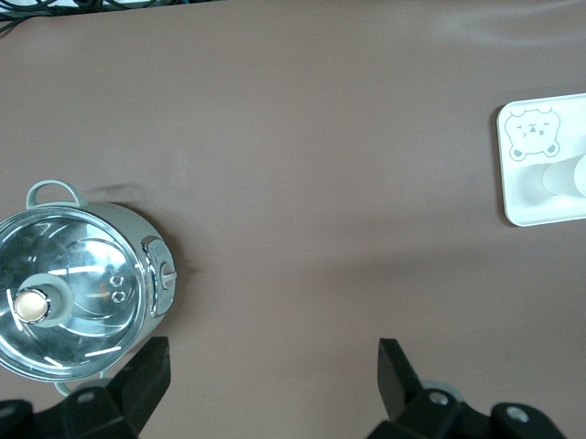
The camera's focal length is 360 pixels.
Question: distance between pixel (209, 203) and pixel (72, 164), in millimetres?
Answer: Around 241 millimetres.

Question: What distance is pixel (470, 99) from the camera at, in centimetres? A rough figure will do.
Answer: Around 62 centimetres.

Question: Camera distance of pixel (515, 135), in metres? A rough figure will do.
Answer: Around 0.63 metres.

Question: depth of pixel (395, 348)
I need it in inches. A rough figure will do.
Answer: Around 5 inches.

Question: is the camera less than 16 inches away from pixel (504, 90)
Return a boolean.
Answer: False

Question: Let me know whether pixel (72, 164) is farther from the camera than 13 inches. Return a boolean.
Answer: True

